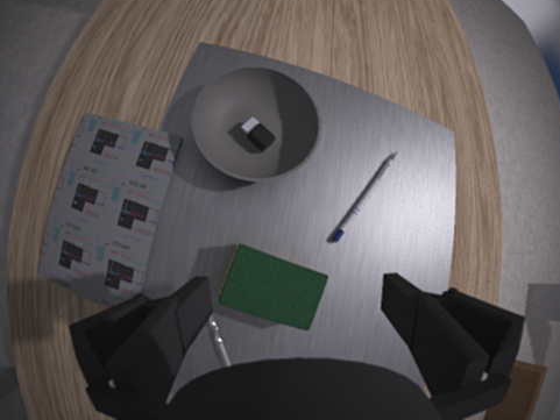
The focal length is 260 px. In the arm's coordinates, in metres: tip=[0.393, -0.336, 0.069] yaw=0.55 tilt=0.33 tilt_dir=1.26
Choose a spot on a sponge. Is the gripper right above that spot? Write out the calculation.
Sponge: at (273, 287)
Going straight down, the gripper lands at: (270, 277)
Offset right in the picture ≈ 0.001 m
Offset up in the picture ≈ -0.009 m
Picture right, in the arm's axes = (cos(yaw), sin(yaw)) = (cos(0.55), sin(0.55)) = (0.853, 0.523)
Picture up, in the arm's axes = (-sin(yaw), cos(yaw)) = (-0.523, 0.853)
Move = offset right * picture right + offset up * picture up = 0.001 * (0.853, 0.523) + (-0.009) * (-0.523, 0.853) = (0.006, -0.007) m
New position = tip + move = (0.393, -0.336) + (0.006, -0.007) = (0.399, -0.343) m
Length of the move = sqrt(0.006^2 + (-0.007)^2) = 0.009 m
Lined up (within 0.02 m)? 0.009 < 0.02, so yes
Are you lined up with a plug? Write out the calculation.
Plug: at (259, 134)
Going straight down, the gripper lands at: (270, 277)
Offset right in the picture ≈ -0.010 m
Offset up in the picture ≈ 0.139 m
Picture right, in the arm's axes = (cos(yaw), sin(yaw)) = (cos(0.55), sin(0.55)) = (0.853, 0.523)
Picture up, in the arm's axes = (-sin(yaw), cos(yaw)) = (-0.523, 0.853)
Move = offset right * picture right + offset up * picture up = -0.010 * (0.853, 0.523) + 0.139 * (-0.523, 0.853) = (-0.081, 0.113) m
New position = tip + move = (0.393, -0.336) + (-0.081, 0.113) = (0.312, -0.223) m
Length of the move = sqrt((-0.081)^2 + 0.113^2) = 0.139 m
Lined up (within 0.02 m)? 0.139 >= 0.02, so no
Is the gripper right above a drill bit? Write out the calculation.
Drill bit: at (219, 342)
Going straight down, the gripper lands at: (270, 277)
Offset right in the picture ≈ -0.050 m
Offset up in the picture ≈ -0.072 m
Picture right, in the arm's axes = (cos(yaw), sin(yaw)) = (cos(0.55), sin(0.55)) = (0.853, 0.523)
Picture up, in the arm's axes = (-sin(yaw), cos(yaw)) = (-0.523, 0.853)
Move = offset right * picture right + offset up * picture up = -0.050 * (0.853, 0.523) + (-0.072) * (-0.523, 0.853) = (-0.005, -0.088) m
New position = tip + move = (0.393, -0.336) + (-0.005, -0.088) = (0.388, -0.424) m
Length of the move = sqrt((-0.005)^2 + (-0.088)^2) = 0.088 m
Lined up (within 0.02 m)? 0.088 >= 0.02, so no
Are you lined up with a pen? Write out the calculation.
Pen: at (363, 200)
Going straight down, the gripper lands at: (270, 277)
Offset right in the picture ≈ 0.111 m
Offset up in the picture ≈ 0.076 m
Picture right, in the arm's axes = (cos(yaw), sin(yaw)) = (cos(0.55), sin(0.55)) = (0.853, 0.523)
Picture up, in the arm's axes = (-sin(yaw), cos(yaw)) = (-0.523, 0.853)
Move = offset right * picture right + offset up * picture up = 0.111 * (0.853, 0.523) + 0.076 * (-0.523, 0.853) = (0.055, 0.123) m
New position = tip + move = (0.393, -0.336) + (0.055, 0.123) = (0.448, -0.213) m
Length of the move = sqrt(0.055^2 + 0.123^2) = 0.135 m
Lined up (within 0.02 m)? 0.135 >= 0.02, so no
